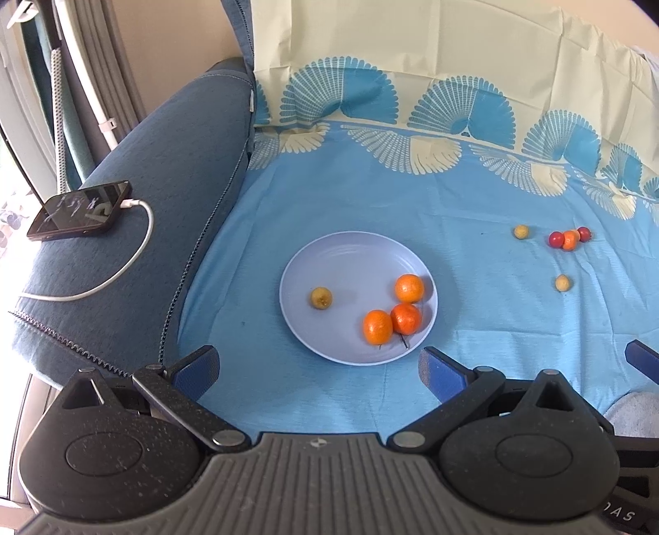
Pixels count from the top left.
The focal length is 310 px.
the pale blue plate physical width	192 mm
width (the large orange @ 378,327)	33 mm
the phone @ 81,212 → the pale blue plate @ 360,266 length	355 mm
